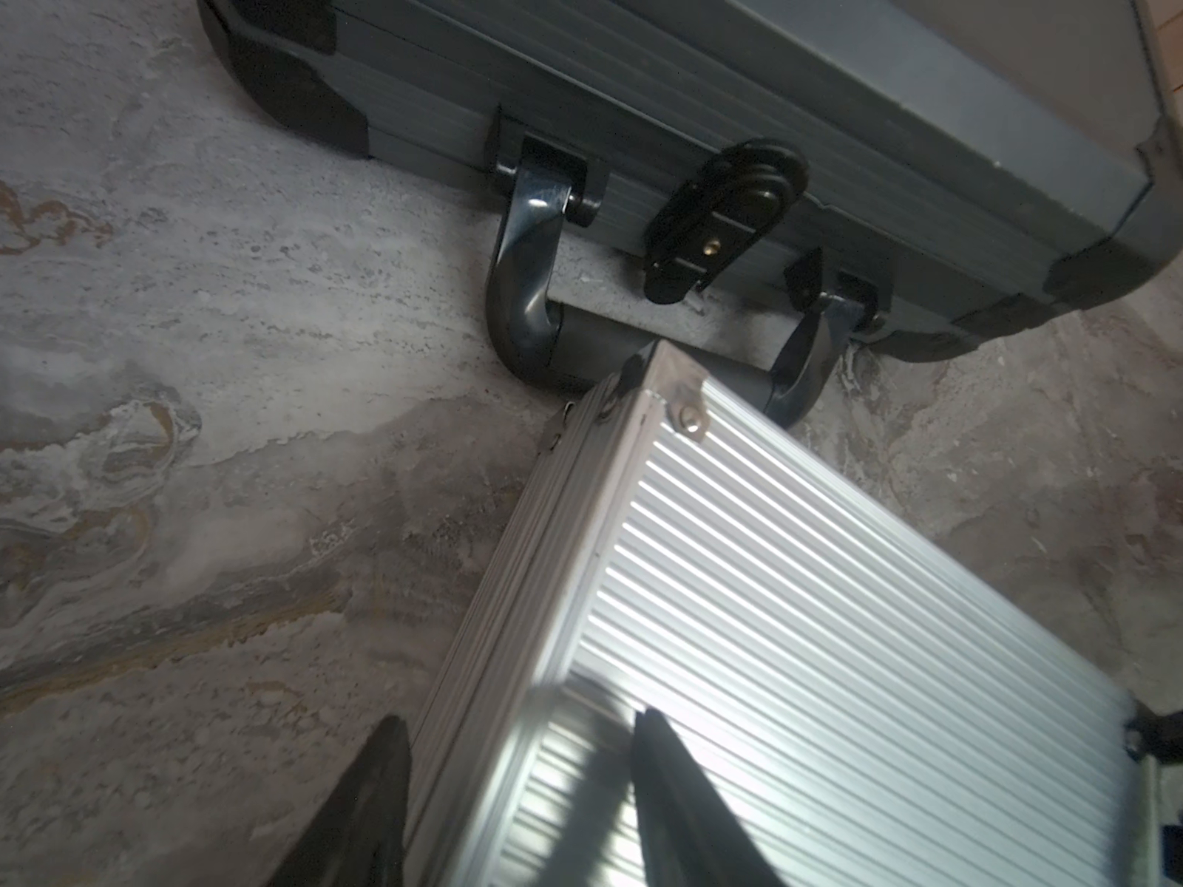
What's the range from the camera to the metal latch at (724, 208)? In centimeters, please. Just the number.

15.1

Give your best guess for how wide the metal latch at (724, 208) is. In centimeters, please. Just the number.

2.9

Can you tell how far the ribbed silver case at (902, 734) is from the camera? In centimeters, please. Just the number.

12.0

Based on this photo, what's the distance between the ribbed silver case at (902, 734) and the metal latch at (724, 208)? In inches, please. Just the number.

5.5

